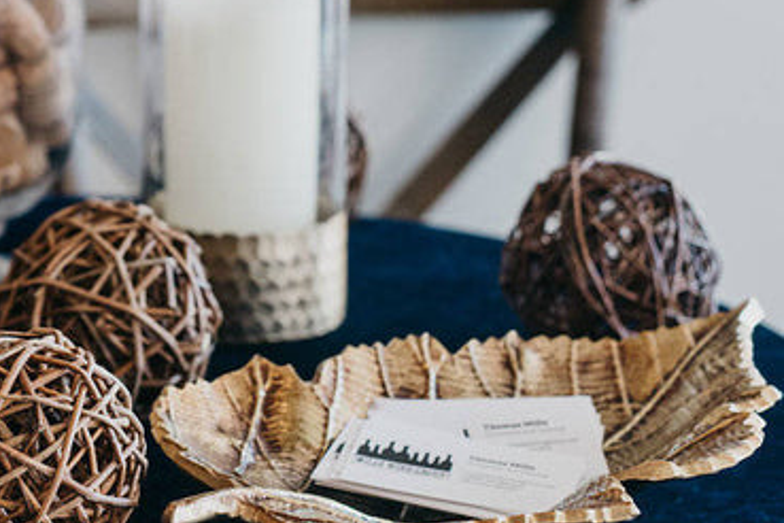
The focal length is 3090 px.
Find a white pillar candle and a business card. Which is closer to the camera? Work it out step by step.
White pillar candle: pixel (243, 98), depth ≈ 116.0 cm
Business card: pixel (470, 453), depth ≈ 100.7 cm
Compare the depths: 100.7 < 116.0
Closer: business card
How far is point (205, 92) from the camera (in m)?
1.165
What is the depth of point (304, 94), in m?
1.166
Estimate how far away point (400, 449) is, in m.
1.010
